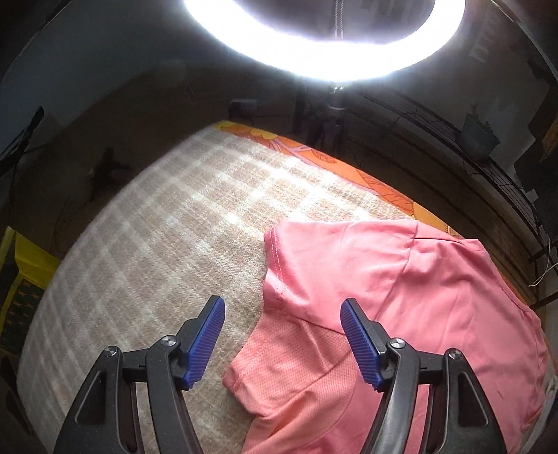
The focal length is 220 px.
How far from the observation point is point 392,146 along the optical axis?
0.708 metres

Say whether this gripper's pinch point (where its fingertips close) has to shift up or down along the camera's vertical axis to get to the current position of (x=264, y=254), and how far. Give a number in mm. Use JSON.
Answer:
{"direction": "up", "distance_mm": 26}

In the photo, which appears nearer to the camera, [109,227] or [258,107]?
[109,227]

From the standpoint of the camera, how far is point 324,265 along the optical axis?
0.158 metres

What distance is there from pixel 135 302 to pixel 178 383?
125 millimetres

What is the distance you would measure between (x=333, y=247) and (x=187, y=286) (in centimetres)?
12.2

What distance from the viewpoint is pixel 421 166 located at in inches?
26.37

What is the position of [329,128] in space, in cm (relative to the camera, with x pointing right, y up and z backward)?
(6.3, 14.5, -24.0)

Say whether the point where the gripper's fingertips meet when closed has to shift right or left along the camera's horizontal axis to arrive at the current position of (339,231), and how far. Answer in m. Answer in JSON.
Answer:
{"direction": "right", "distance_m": 0.048}

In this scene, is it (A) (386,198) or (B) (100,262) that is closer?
(B) (100,262)

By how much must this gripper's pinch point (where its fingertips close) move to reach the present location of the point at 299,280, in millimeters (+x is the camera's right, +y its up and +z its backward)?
(13, 9, -22)

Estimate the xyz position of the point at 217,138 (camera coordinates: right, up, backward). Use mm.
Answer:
(-85, 139, -253)

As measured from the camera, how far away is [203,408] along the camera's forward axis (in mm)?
110

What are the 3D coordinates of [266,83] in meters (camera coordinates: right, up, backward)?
(-0.075, 0.857, -0.924)

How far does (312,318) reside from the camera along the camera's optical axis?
137mm

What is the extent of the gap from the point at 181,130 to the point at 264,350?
0.847 metres

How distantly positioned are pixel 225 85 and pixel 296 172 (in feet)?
3.555

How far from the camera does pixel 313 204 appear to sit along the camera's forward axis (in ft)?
0.658

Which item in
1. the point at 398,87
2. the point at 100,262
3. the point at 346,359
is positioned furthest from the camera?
the point at 398,87

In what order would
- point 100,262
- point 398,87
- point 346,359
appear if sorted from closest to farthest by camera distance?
point 346,359, point 100,262, point 398,87

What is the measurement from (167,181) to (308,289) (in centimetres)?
19.1

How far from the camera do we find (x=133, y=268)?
0.161m

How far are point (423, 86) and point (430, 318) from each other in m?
1.074

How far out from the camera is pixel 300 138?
2.273ft

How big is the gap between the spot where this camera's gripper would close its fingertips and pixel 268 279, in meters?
0.026

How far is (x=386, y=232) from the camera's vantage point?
0.173 metres

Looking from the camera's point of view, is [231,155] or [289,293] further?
[231,155]
